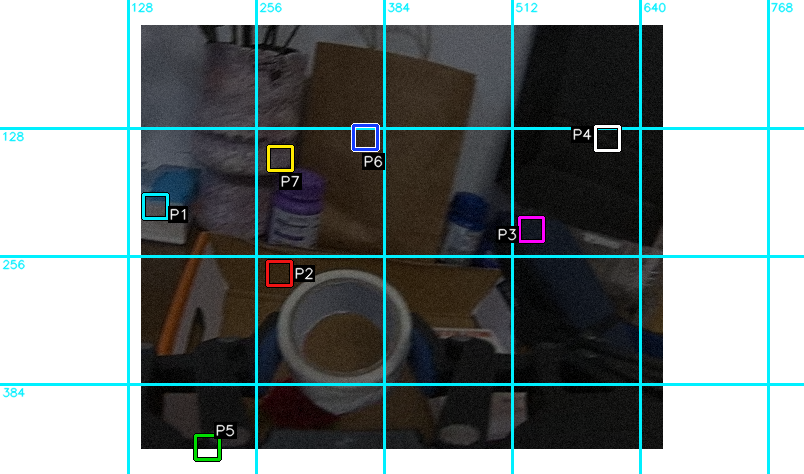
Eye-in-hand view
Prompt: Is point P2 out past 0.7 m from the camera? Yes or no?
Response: no

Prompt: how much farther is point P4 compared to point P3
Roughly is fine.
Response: 0.27 m.

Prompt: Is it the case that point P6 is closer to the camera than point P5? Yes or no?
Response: no

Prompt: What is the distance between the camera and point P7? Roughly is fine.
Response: About 0.44 m from the camera.

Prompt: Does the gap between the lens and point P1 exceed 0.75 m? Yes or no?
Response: no

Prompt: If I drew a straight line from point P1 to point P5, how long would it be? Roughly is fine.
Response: It's about 0.43 m.

